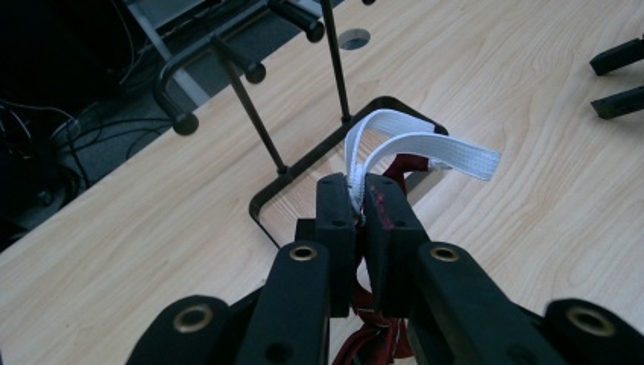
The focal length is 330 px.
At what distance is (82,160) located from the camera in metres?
1.42

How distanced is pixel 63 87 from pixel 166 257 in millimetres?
1480

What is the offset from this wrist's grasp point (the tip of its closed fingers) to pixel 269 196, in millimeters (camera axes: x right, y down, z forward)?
(-65, 7, 232)

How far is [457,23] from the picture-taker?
44.7cm

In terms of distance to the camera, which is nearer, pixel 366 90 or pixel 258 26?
pixel 366 90

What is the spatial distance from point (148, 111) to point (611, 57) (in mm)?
1605

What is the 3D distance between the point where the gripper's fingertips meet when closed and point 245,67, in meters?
0.11

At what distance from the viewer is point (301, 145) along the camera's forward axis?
393 mm

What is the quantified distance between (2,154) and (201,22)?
1.12 metres

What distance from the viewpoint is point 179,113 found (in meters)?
0.17

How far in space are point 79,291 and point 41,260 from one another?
0.08m

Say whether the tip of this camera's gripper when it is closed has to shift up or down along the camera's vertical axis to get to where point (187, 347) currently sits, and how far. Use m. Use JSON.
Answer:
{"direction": "down", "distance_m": 0.018}

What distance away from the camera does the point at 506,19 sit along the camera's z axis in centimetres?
43.2

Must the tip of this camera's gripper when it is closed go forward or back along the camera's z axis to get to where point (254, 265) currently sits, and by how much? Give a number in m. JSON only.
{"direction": "forward", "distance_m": 0.211}

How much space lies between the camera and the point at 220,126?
0.44 meters

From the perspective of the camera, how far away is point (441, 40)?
0.44 m

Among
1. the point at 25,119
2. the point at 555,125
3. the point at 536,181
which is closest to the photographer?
the point at 536,181

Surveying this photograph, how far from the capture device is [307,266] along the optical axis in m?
0.07

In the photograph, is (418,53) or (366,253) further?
(418,53)

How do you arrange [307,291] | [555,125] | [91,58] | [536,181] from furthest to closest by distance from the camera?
[91,58], [555,125], [536,181], [307,291]

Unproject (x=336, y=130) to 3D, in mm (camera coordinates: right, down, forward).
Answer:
(15, -57, 355)

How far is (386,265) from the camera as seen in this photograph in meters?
0.08

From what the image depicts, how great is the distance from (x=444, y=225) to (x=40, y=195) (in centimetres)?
157.6

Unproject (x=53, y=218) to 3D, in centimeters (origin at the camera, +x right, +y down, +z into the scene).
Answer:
(-34.0, 4.5, 41.4)

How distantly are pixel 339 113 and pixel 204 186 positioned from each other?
18.5 cm

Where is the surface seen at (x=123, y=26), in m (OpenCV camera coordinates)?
(-0.939, -0.738, 1.545)

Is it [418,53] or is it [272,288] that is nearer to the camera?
[272,288]
